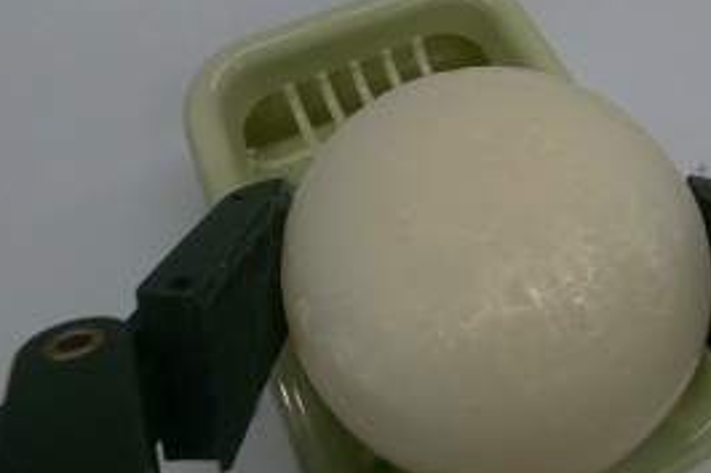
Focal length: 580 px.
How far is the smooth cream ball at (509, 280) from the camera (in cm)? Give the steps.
Actual size ≈ 5.9 cm
Opposite edges: (284, 280), (709, 280)
Size in the image = 709 − 284 = 425 px
Distance from the camera = focal length × actual size ÷ size in the image = 580 × 5.9 ÷ 425 = 8.1 cm
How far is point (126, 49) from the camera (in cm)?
17.6
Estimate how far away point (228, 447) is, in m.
0.072
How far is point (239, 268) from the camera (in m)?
0.074
